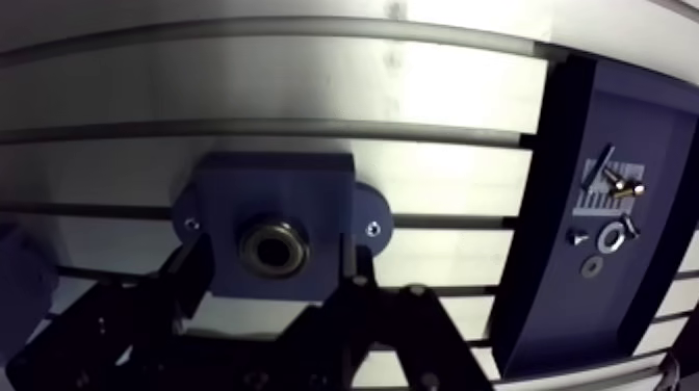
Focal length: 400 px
Under 30 centimeters from the camera, the spot at 406,60? Write 1 for yes and 0 for no. Answer: 1
Next: the spot at 125,206 or the long dark blue rectangular tray seen at 557,187, which is closer to the camera? Reply in plain English. Answer: Should be the long dark blue rectangular tray seen at 557,187.
how far away is the spot at 623,163 from the long dark blue rectangular tray seen at 557,187
Reply in plain English. Answer: That's roughly 5.9 centimeters.
What's the straight distance from the spot at 402,22 over to the spot at 613,135? Reply in plain English. Answer: I get 13.5 centimeters.
Give me the depth of the spot at 277,218. Reply in plain English. Answer: Depth: 17.7 centimeters.
How far into the scene is the spot at 402,22, counting from the camera? Reply in plain English. Answer: About 17.0 centimeters from the camera.
Tell me how far into the scene the spot at 613,135 sits, measured from the camera. Reply in plain English. Answer: The camera is 18.7 centimeters from the spot at 613,135.
